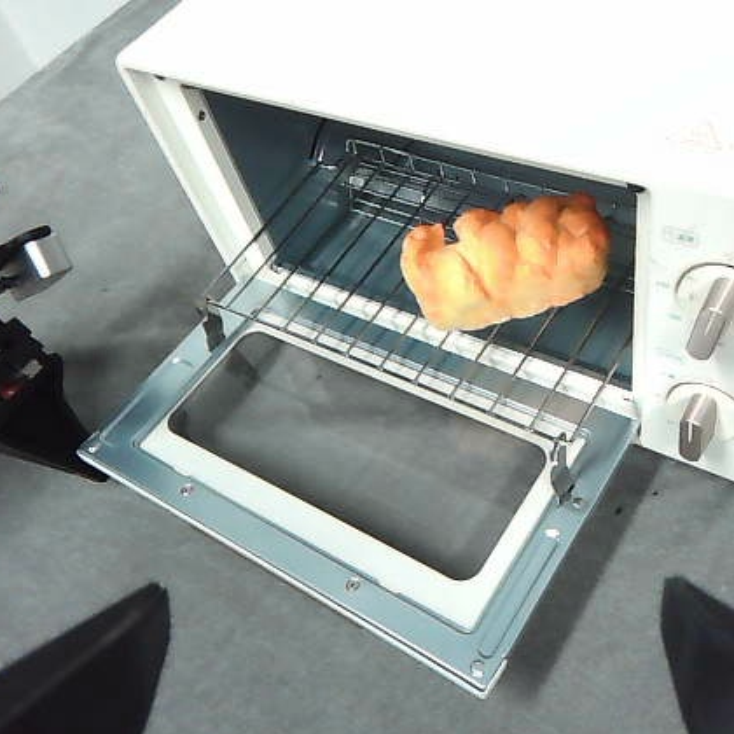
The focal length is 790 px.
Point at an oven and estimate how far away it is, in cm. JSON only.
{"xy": [413, 470], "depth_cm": 47.9}
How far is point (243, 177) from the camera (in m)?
0.49
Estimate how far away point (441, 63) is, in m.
0.35
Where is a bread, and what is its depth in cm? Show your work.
Pixel: (530, 257)
Edge pixels: (409, 284), (609, 236)
Apparent size = √((609 − 409)² + (284 − 236)²) = 206 px
Real size ≈ 10.7 cm
Distance = focal length × real size ÷ apparent size = 790 × 10.7 ÷ 206 = 41.0 cm
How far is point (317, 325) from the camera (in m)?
0.52
